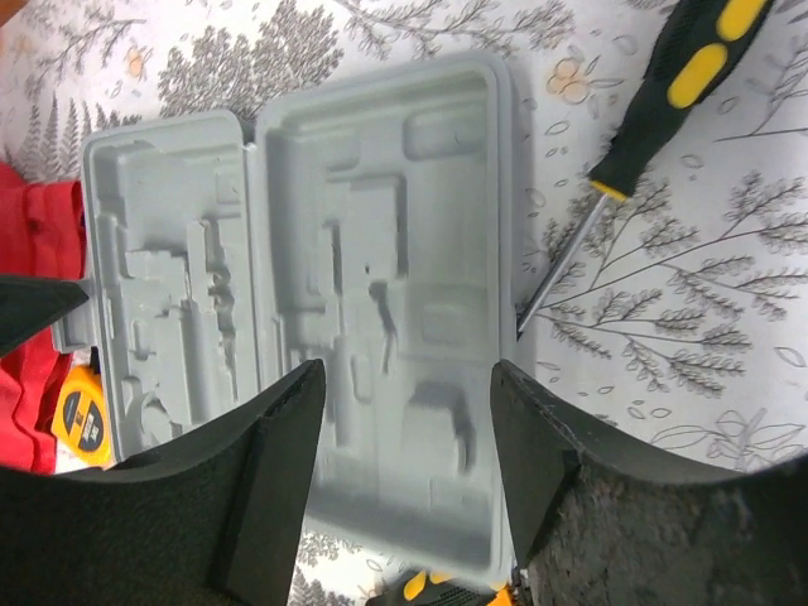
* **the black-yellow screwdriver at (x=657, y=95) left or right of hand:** right
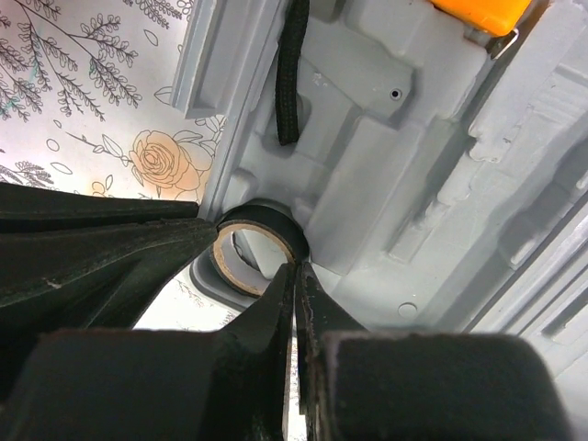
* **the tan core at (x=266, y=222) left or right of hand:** left
